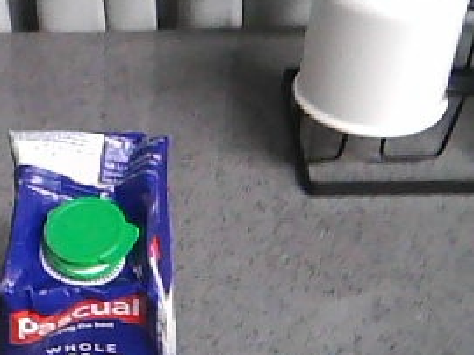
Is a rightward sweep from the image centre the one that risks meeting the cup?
yes
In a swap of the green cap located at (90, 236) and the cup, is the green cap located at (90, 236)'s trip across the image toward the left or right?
right
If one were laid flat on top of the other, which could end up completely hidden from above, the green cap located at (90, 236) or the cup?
the green cap
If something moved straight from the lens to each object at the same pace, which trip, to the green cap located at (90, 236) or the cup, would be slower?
the cup
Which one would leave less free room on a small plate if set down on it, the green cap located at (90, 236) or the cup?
the cup
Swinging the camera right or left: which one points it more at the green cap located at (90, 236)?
left
